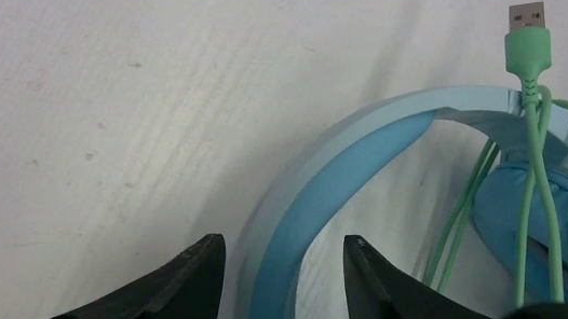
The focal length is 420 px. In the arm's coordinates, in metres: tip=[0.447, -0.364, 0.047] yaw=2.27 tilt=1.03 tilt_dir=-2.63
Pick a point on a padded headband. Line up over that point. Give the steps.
Padded headband: pixel (333, 169)
Where the gripper would land: (282, 243)
Offset right in the image ≈ 0.016 m
Offset up in the image ≈ 0.026 m
Image right, in the arm's axes = (cos(yaw), sin(yaw)) = (cos(2.27), sin(2.27)) = (-0.644, 0.765)
Image up, in the arm's axes = (-sin(yaw), cos(yaw)) = (-0.765, -0.644)
Move = offset right × image right + offset up × image up = 0.016 × (-0.644, 0.765) + 0.026 × (-0.765, -0.644) = (-0.030, -0.005) m
Goal = tip + move = (0.447, -0.364) + (-0.030, -0.005) = (0.417, -0.369) m
Distance to move = √((-0.030)² + (-0.005)²) = 0.030 m
Already lined up (within 0.02 m)? 0.030 ≥ 0.02, so no
